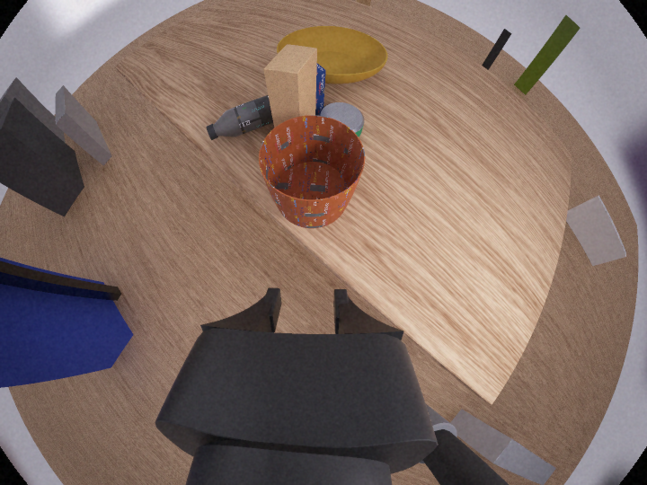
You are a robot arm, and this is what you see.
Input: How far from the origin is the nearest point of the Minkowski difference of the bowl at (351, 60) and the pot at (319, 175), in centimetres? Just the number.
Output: 17.3
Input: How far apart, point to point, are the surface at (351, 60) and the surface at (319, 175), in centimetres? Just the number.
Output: 37.0
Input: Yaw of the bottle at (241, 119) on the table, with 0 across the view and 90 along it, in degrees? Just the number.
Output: 25
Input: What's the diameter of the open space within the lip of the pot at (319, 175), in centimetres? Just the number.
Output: 12.7
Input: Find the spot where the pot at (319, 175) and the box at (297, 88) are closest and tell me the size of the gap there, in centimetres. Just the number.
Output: 1.8
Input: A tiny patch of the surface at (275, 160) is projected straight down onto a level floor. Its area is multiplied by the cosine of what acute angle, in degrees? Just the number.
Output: 88
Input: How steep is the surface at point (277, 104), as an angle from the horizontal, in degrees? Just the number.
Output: 90
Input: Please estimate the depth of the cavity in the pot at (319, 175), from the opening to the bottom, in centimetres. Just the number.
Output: 10.9
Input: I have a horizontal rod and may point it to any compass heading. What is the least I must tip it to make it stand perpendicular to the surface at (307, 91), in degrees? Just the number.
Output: 0
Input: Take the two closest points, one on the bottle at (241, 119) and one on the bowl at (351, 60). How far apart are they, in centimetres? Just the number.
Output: 6.8
